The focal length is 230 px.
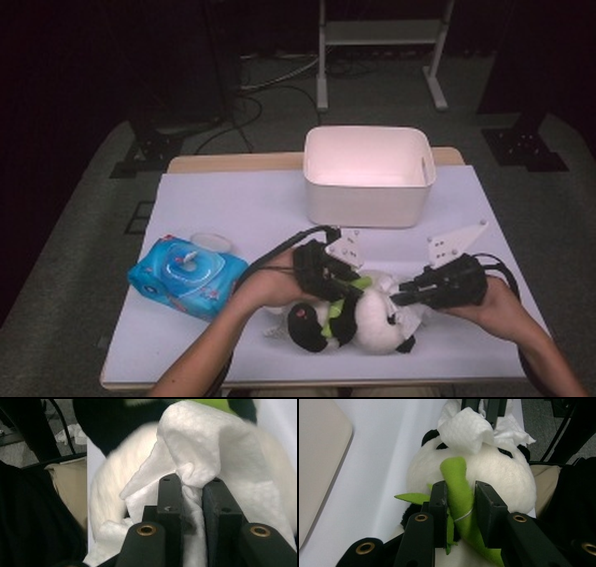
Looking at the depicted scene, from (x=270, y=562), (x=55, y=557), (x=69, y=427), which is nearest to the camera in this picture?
(x=270, y=562)

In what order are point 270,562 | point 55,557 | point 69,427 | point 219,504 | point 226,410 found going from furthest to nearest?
point 69,427, point 55,557, point 226,410, point 219,504, point 270,562

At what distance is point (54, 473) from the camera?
16.06 inches

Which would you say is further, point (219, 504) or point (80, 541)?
point (80, 541)

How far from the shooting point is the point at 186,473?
0.094m

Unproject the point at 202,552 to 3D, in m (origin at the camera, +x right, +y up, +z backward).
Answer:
(0.019, -0.024, -0.081)

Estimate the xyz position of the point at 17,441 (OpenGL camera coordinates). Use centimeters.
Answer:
(-69.7, 22.4, -129.5)

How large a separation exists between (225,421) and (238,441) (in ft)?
0.035

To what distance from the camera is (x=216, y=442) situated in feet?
0.276

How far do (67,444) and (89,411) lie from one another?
1115 mm

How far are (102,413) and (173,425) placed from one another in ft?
0.286

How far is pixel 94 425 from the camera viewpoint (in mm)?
165

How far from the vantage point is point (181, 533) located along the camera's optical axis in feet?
0.247

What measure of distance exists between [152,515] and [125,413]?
3.74 inches

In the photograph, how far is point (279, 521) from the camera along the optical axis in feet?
0.297

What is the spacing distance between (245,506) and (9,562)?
0.988 feet

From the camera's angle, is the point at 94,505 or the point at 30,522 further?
the point at 30,522

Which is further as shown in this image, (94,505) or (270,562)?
(94,505)

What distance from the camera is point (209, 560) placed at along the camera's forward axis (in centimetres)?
8.0

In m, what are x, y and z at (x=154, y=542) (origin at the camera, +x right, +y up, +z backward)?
(0.002, -0.016, -0.064)

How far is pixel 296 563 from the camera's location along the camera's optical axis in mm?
53

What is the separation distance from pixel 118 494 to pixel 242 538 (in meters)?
0.065

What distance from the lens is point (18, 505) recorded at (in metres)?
0.341
